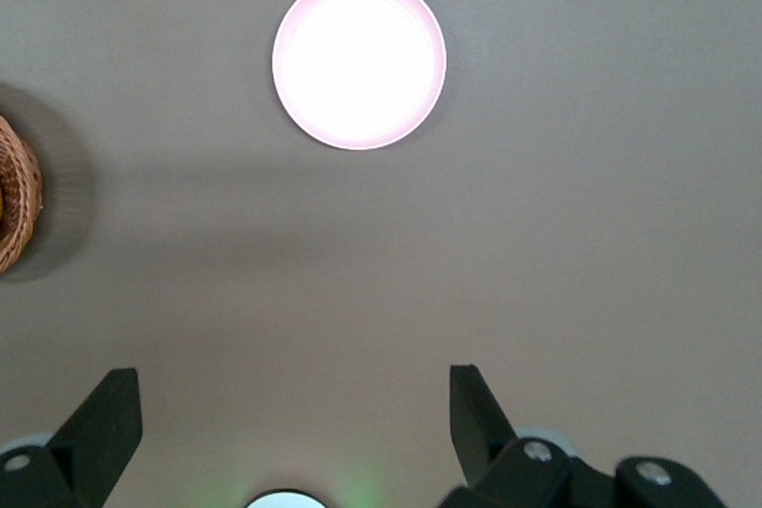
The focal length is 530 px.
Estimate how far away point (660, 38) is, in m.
0.61
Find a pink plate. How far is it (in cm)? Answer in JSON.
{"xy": [358, 55], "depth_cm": 60.7}
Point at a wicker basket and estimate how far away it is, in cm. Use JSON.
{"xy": [14, 161], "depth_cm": 57.2}
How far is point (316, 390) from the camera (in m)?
0.69
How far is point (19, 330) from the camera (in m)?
0.69
